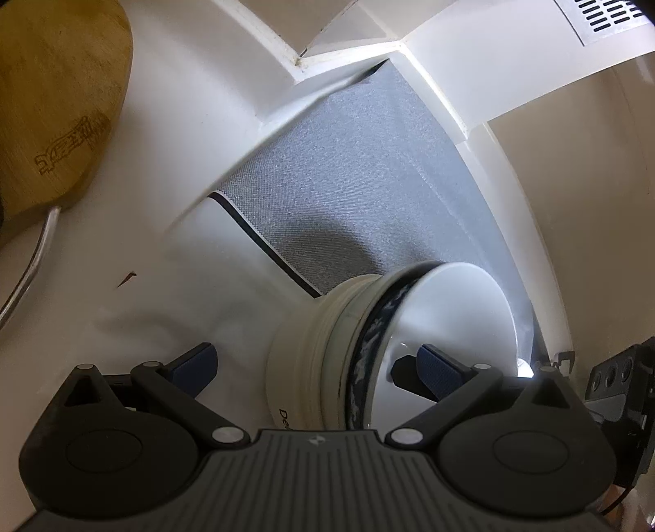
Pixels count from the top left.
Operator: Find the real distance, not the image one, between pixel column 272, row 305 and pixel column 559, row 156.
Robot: 20.7 in
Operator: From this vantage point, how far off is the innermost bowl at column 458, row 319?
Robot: 6.9 in
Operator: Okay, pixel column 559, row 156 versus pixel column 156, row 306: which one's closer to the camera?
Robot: pixel column 156, row 306
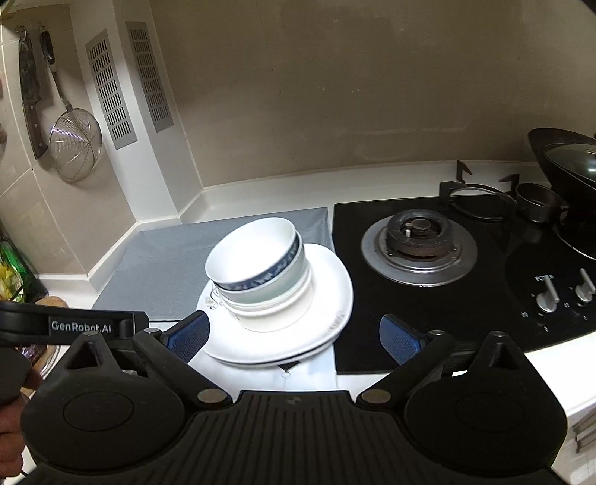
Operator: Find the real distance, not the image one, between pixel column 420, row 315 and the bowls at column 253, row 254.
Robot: 9.5 in
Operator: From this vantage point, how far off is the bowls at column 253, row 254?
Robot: 13.9 in
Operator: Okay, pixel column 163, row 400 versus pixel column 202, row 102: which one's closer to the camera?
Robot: pixel column 163, row 400
